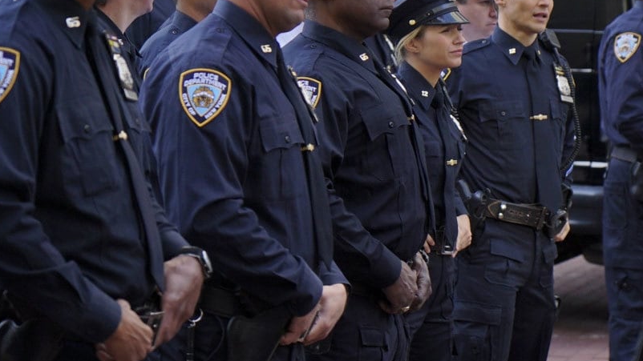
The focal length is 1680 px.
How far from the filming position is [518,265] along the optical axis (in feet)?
22.7

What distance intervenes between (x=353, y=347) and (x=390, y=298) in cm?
20

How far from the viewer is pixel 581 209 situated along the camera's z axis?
32.9ft

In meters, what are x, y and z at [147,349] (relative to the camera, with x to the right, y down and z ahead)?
(-0.39, 0.38, 3.78)

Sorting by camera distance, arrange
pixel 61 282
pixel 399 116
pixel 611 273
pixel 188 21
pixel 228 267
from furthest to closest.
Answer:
pixel 611 273 → pixel 188 21 → pixel 399 116 → pixel 228 267 → pixel 61 282

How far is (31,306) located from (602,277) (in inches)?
385

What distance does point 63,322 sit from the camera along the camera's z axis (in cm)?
364

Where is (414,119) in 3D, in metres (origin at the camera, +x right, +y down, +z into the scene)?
(0.30, -0.20, 5.46)

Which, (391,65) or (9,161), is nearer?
(9,161)

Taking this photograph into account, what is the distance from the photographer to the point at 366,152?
526 centimetres

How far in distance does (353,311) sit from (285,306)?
2.41 ft

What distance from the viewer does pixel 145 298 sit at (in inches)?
153

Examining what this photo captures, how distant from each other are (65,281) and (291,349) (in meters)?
0.92

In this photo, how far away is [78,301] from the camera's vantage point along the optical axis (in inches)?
143

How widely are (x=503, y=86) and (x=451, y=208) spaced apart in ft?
4.11

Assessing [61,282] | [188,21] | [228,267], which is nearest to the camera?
[61,282]

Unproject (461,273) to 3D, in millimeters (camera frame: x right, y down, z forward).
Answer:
(572, 380, 6857)

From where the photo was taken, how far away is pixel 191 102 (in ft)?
14.4

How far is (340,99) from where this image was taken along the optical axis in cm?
516

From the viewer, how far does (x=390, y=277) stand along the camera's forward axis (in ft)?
16.3

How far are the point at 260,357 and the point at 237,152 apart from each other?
0.54m

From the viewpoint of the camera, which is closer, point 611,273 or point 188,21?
point 188,21

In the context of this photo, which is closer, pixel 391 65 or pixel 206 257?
pixel 206 257
